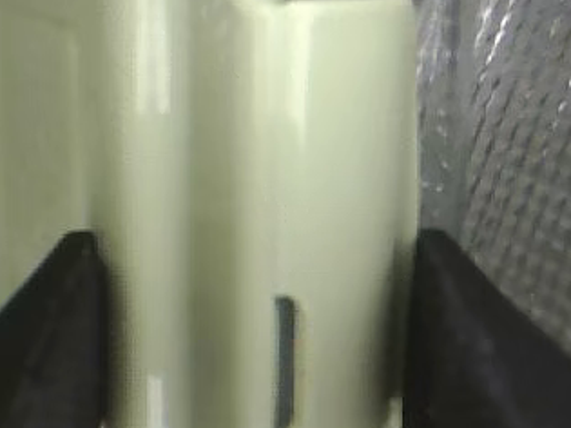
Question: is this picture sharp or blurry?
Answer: it's pretty blurry, with soft edges and little fine detail.

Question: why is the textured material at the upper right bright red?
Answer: it isn't red, the textured material there is a silvery grey.

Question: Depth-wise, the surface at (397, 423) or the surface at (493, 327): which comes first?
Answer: the surface at (493, 327)

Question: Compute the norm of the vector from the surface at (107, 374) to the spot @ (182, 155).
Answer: roughly 3.2 cm

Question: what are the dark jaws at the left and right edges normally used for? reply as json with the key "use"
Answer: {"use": "gripping and holding objects"}

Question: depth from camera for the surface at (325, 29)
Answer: roughly 8.9 cm

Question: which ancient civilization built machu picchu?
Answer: machu picchu was built by the inca in the 15th century, so it's not actually ancient.

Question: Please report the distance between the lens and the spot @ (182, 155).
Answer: roughly 9.5 cm

